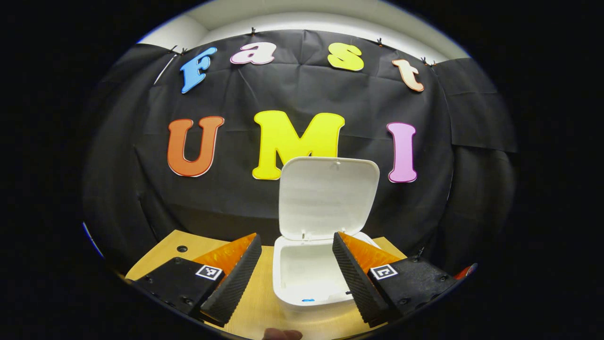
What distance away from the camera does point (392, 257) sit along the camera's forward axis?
8.0cm

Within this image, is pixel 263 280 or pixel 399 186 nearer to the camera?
pixel 263 280

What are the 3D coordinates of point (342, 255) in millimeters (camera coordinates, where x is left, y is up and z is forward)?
(-34, -80, 105)

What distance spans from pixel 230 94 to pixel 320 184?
63.1 cm

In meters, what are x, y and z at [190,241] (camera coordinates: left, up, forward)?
(0.491, -0.350, 0.457)

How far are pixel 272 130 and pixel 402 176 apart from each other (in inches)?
25.23

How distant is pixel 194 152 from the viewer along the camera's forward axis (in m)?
0.54

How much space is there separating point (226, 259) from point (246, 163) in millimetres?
528

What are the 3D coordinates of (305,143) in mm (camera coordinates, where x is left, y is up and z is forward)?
(-13, 128, 586)

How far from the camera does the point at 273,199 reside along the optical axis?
59.3cm

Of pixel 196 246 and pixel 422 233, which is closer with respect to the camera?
pixel 196 246

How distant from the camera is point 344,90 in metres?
0.58

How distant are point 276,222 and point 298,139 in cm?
40.3

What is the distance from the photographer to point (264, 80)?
0.56m

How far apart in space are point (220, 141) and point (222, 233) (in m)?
0.47

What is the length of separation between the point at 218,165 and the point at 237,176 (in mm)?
101

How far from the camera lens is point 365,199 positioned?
27.1 cm

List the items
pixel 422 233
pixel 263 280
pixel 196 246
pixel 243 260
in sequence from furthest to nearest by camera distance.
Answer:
pixel 422 233 > pixel 196 246 > pixel 263 280 > pixel 243 260

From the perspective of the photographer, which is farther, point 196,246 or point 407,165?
point 407,165

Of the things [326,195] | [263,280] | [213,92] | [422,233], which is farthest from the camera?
[422,233]

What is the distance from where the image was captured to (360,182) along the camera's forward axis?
258 mm

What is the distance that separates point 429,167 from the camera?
604 millimetres

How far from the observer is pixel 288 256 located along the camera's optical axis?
27.4 cm
